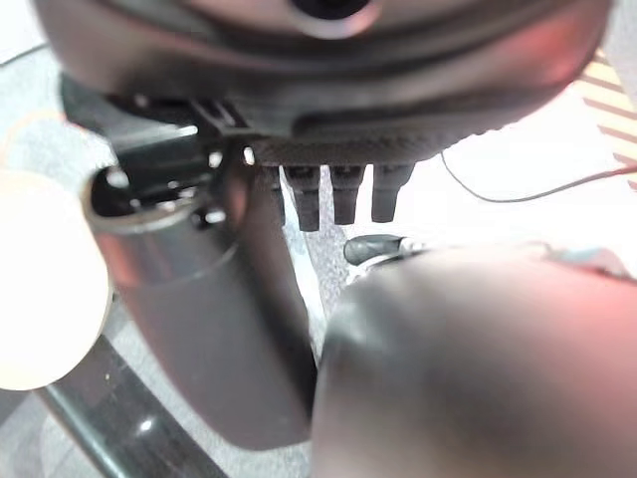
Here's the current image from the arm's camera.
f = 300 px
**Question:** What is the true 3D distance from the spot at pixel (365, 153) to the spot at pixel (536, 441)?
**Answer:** Somewhere around 8.3 centimetres.

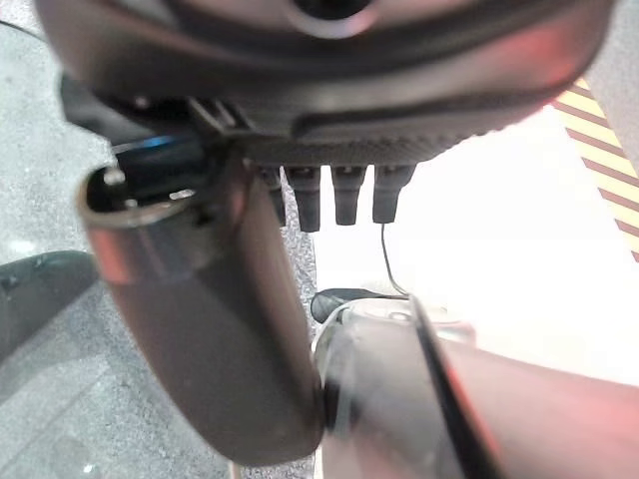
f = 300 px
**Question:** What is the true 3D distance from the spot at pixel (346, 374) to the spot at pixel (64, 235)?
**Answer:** Somewhere around 63.6 centimetres.

